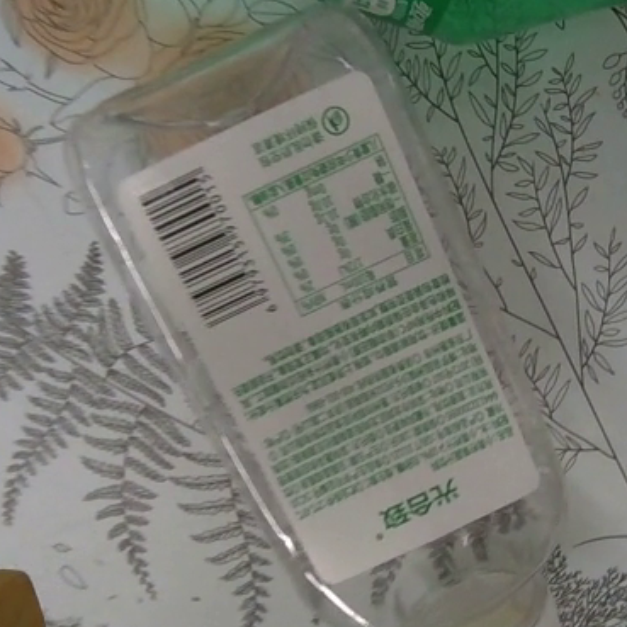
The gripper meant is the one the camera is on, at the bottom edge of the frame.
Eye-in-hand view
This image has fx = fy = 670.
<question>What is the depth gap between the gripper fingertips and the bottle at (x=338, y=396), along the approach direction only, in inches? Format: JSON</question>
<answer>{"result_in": 2.0}</answer>
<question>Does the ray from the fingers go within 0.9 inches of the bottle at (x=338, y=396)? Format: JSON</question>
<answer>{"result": true}</answer>
